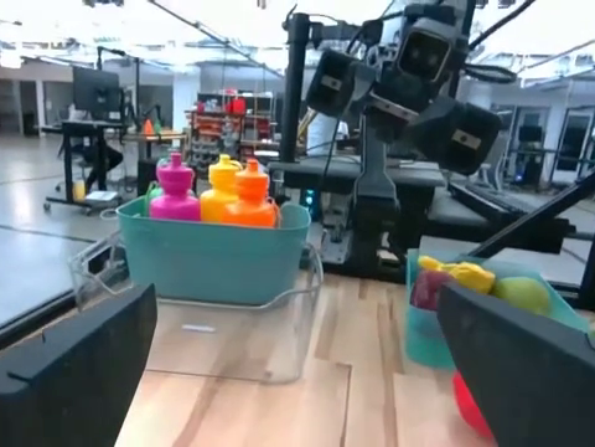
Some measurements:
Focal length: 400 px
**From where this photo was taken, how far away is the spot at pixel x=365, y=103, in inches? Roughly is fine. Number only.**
16

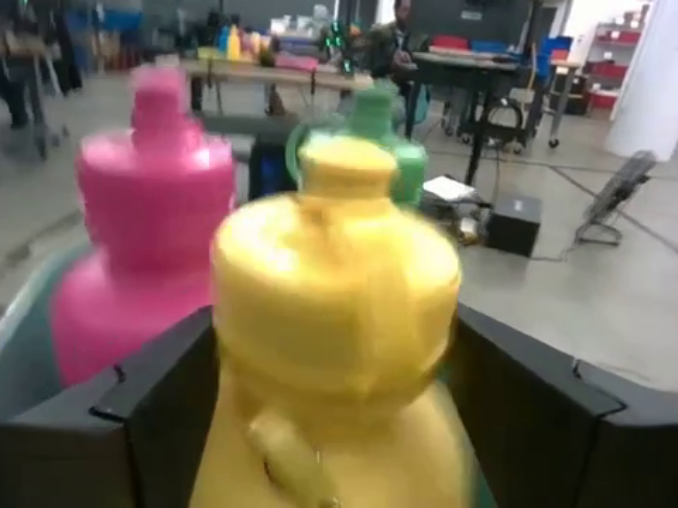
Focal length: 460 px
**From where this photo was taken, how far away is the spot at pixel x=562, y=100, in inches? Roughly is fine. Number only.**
226

